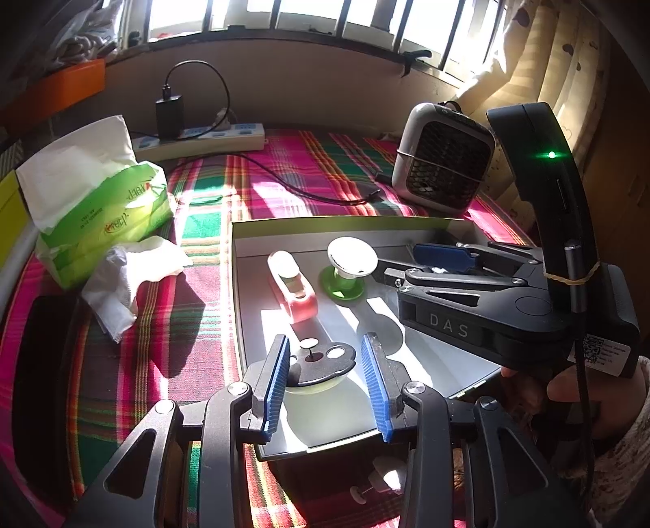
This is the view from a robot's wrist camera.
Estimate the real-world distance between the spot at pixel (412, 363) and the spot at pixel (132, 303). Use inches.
Around 7.5 inches, point to point.
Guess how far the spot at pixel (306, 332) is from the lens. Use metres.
About 0.157 metres from the camera.
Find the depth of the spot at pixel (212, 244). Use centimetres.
Depth: 19.3 centimetres.
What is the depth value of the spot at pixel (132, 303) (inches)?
About 4.9 inches.
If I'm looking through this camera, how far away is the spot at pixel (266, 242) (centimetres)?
18.4 centimetres, roughly.
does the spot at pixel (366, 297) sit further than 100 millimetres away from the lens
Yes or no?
Yes
